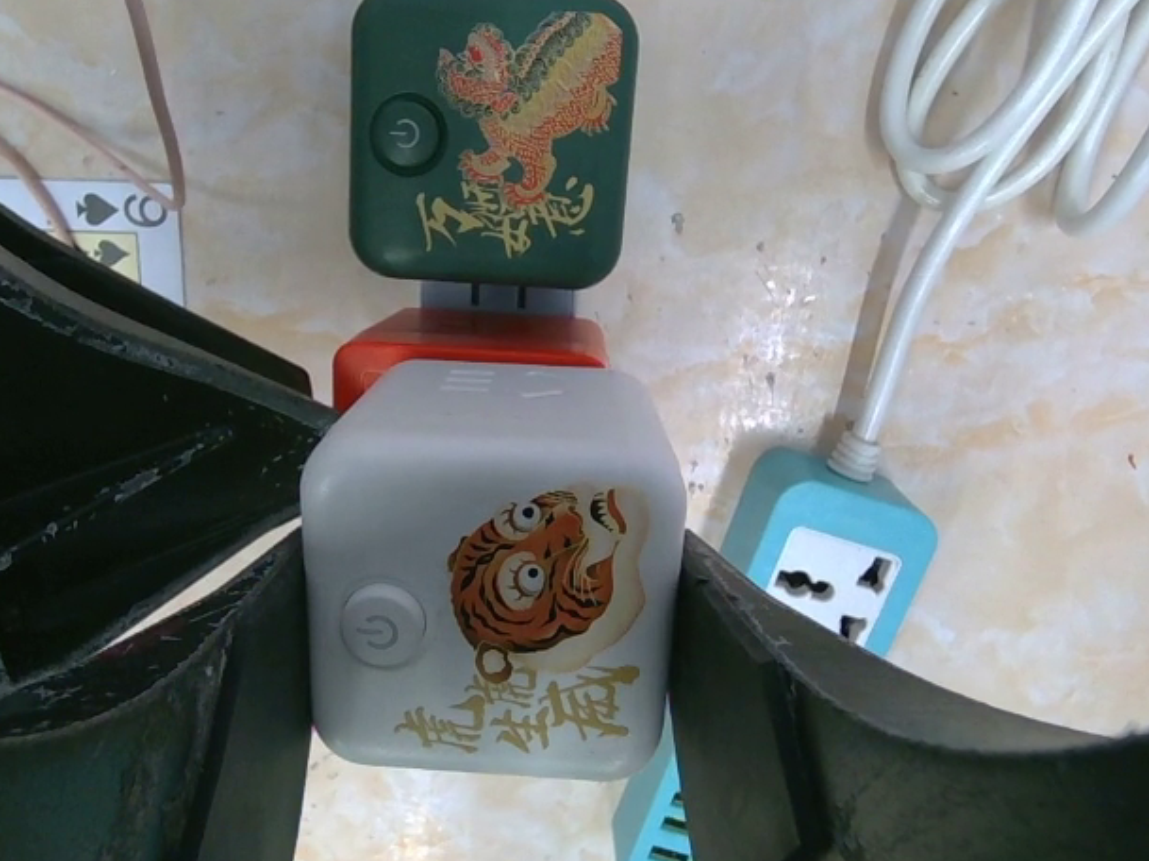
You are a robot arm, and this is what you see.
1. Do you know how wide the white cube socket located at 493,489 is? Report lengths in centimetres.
about 5.4 cm
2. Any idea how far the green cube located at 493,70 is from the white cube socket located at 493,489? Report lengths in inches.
about 3.5 in
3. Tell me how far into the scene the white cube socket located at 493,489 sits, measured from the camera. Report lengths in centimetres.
about 11.5 cm
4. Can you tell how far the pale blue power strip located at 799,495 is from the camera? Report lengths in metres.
about 0.231 m
